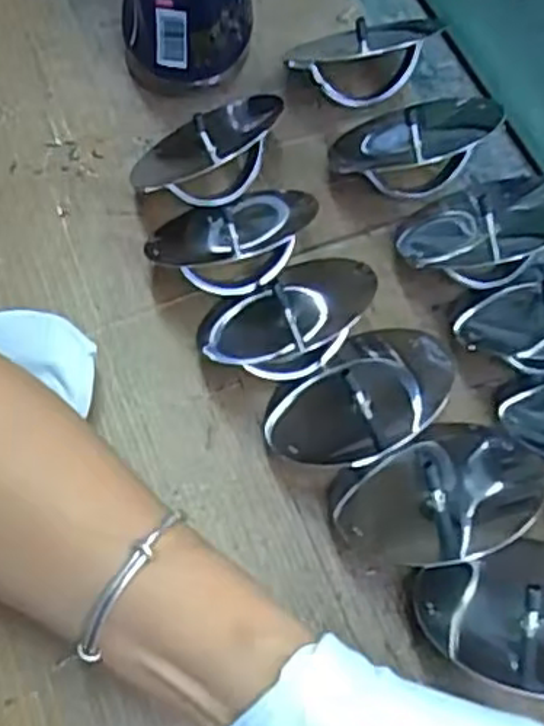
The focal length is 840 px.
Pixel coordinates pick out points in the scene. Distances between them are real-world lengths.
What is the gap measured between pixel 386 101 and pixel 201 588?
29.3 cm

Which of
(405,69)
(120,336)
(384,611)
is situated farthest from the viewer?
(405,69)

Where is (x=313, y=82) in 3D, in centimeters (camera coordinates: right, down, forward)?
(2.1, -15.1, 45.3)

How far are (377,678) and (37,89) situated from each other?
35.2 centimetres

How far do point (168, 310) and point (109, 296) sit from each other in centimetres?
3.0

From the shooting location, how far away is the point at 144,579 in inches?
11.27

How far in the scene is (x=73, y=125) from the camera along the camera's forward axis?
449mm

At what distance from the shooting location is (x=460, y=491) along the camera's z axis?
393 mm

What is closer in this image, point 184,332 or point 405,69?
point 184,332

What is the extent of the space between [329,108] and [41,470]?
0.877 ft

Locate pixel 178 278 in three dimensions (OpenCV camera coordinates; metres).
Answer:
(-0.047, -0.042, 0.412)

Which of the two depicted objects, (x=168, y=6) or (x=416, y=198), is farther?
(x=416, y=198)

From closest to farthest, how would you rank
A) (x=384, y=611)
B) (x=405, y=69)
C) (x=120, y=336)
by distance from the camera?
(x=384, y=611) < (x=120, y=336) < (x=405, y=69)

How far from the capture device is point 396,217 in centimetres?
44.1

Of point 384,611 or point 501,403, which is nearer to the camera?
point 384,611

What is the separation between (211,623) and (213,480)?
109 mm

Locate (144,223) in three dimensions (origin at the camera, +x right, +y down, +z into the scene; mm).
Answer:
(-67, -73, 432)

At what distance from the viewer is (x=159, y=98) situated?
1.512 feet

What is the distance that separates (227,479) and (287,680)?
0.129 meters

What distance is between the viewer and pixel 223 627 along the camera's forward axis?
10.94 inches

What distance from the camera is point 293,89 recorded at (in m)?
0.459

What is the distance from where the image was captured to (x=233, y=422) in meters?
0.393

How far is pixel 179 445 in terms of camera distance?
0.387 metres
